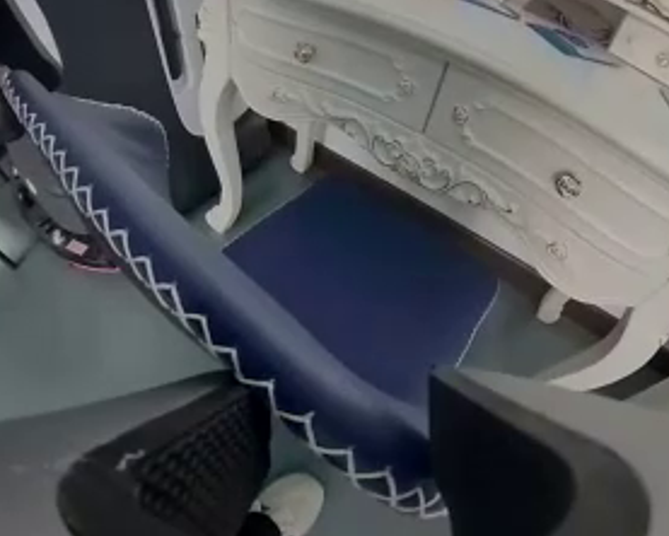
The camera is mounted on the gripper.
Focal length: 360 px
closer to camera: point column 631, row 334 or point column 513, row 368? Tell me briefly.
Point column 631, row 334.

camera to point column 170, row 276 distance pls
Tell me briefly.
Somewhere near 9.6 centimeters.

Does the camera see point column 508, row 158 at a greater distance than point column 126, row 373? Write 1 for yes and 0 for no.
0

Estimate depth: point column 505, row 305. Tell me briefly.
107.5 centimeters.

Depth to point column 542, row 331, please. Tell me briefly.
103.6 centimeters, roughly.

